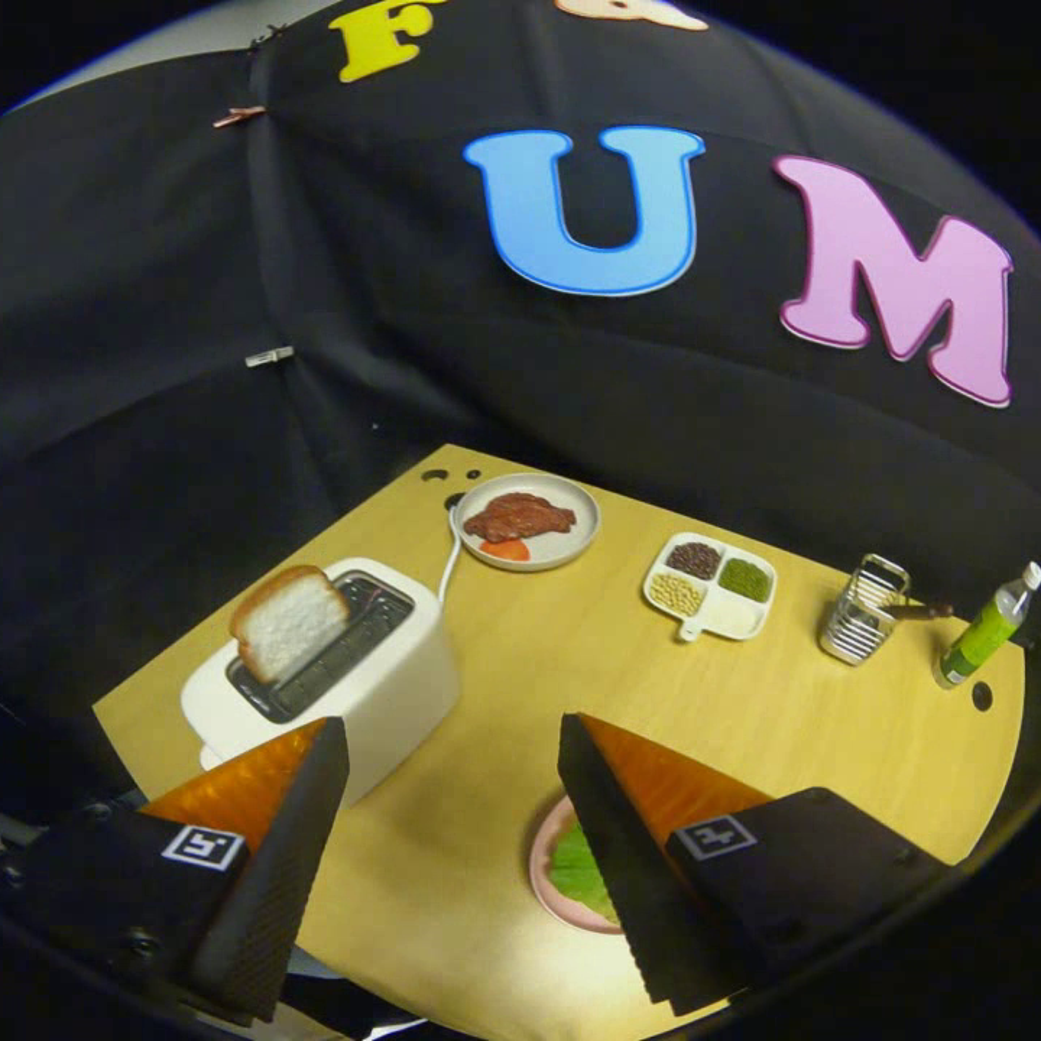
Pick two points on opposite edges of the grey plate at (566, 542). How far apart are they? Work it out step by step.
Physical size ≈ 20.6 cm
Edge pixels: (450, 522), (599, 522)
Apparent size = 599 - 450 = 149 px
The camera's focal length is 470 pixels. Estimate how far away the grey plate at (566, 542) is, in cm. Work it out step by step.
Depth = focal length * physical size / apparent size = 470 * 20.6 / 149 = 65.0 cm
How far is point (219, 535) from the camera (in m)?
0.886
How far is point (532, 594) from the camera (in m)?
0.545
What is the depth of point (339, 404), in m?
0.945
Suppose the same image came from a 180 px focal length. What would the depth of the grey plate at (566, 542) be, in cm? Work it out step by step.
Depth = focal length * physical size / apparent size = 180 * 20.6 / 149 = 24.9 cm
